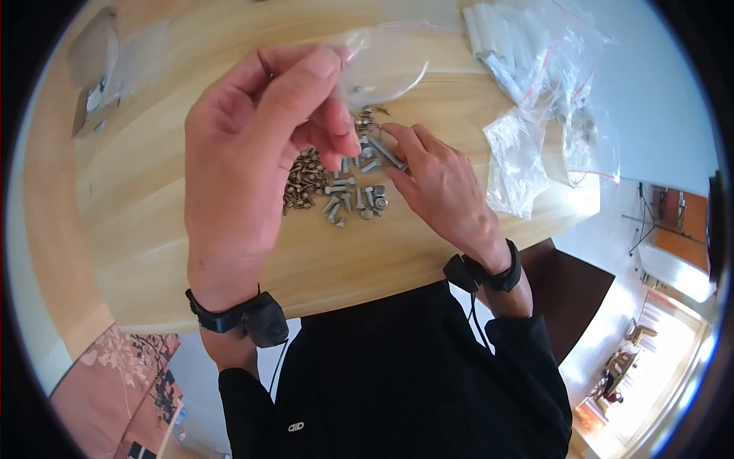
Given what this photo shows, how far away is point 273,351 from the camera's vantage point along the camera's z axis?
0.364 metres

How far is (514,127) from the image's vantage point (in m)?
0.272

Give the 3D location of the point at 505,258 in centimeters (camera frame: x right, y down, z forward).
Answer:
(15.6, 3.2, 22.8)

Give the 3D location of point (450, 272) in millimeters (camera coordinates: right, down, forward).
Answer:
(105, 54, 276)

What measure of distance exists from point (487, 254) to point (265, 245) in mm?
199

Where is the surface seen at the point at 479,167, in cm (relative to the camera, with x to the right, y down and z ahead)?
(16.1, -8.8, 29.8)

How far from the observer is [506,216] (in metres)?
0.314

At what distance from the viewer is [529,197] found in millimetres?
309

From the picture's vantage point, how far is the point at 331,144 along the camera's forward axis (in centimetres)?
11.0

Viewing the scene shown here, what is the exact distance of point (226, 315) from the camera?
15.8 cm

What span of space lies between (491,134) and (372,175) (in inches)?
6.87

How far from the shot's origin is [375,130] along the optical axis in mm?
269

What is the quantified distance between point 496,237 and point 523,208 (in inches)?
6.15

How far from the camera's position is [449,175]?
20.4 centimetres

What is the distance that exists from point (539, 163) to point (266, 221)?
39.2 centimetres

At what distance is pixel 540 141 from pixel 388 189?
10.71 inches

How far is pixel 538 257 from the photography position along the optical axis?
71.2 centimetres
